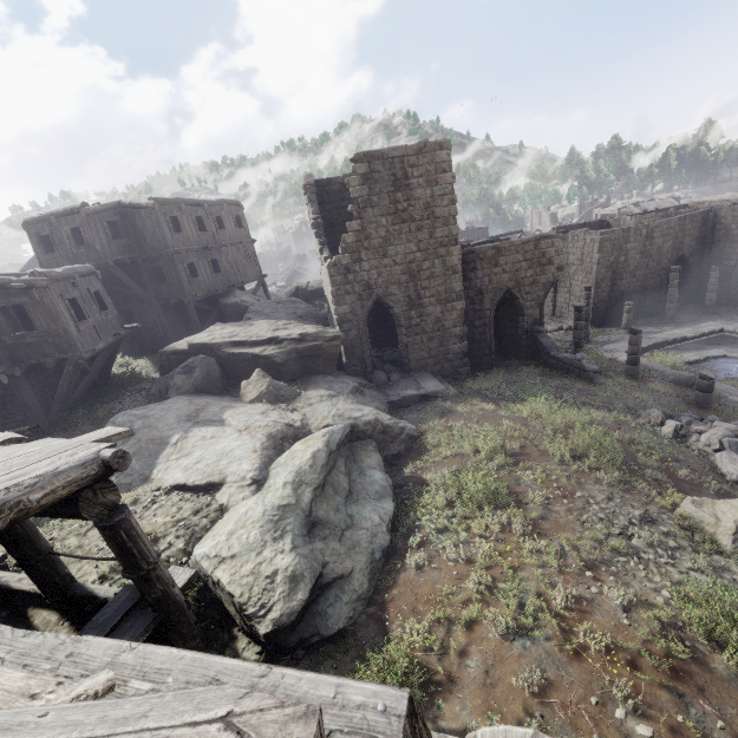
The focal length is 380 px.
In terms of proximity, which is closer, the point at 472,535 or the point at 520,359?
the point at 472,535

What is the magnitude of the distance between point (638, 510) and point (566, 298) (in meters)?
26.5

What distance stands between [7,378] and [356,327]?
12934 millimetres

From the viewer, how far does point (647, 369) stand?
20.0 metres

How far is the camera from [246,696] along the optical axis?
1.32 meters

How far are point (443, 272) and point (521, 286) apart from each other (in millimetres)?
4879

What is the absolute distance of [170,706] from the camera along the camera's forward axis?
4.31ft

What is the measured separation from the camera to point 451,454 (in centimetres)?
1167

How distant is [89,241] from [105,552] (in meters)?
19.5

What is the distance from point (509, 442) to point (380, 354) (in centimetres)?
919

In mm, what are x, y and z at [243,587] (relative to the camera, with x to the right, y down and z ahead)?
(-2051, 3588, 6197)

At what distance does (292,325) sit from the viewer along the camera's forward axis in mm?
17469

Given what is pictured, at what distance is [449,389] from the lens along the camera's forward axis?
55.0 ft

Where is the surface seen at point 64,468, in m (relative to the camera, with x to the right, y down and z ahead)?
(-3.63, 1.18, 4.53)

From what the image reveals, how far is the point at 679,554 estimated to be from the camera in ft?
24.2

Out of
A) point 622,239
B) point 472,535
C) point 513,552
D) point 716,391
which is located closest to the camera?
point 513,552

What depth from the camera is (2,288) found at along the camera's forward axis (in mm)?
12840

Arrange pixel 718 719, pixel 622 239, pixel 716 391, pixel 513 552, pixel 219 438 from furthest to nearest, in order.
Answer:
pixel 622 239 → pixel 716 391 → pixel 219 438 → pixel 513 552 → pixel 718 719

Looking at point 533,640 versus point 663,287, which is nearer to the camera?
point 533,640

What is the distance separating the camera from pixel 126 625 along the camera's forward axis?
17.9 ft

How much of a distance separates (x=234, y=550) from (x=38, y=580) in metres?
3.01

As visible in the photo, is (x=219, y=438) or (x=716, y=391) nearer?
(x=219, y=438)

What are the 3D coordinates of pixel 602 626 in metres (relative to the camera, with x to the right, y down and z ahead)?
(3.63, 3.99, 5.79)
